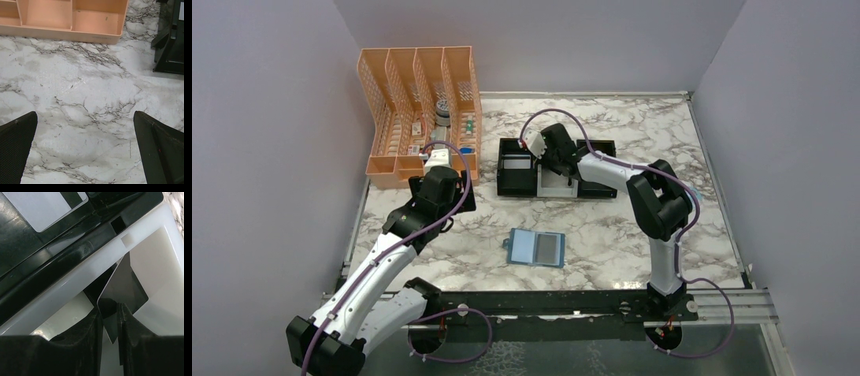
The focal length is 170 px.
Query: the depth at the black-and-white three-compartment tray at x=70, y=276?
(A) 15.0 cm
(B) 8.4 cm
(C) 26.8 cm
Result: B
Query: the depth at the point at x=173, y=204?
(A) 2.2 cm
(B) 18.5 cm
(C) 4.5 cm
(D) 9.1 cm
Result: B
Query: the depth at the silver-grey card at x=45, y=207?
(A) 3.2 cm
(B) 6.8 cm
(C) 1.5 cm
(D) 14.3 cm
Result: D
Query: the depth at the point at x=70, y=358?
(A) 2.0 cm
(B) 5.0 cm
(C) 3.2 cm
Result: B
Query: the depth at the point at x=16, y=242?
(A) 7.0 cm
(B) 14.3 cm
(C) 29.4 cm
Result: B
Query: the depth at the point at x=90, y=307?
(A) 45.9 cm
(B) 28.5 cm
(C) 17.7 cm
Result: C
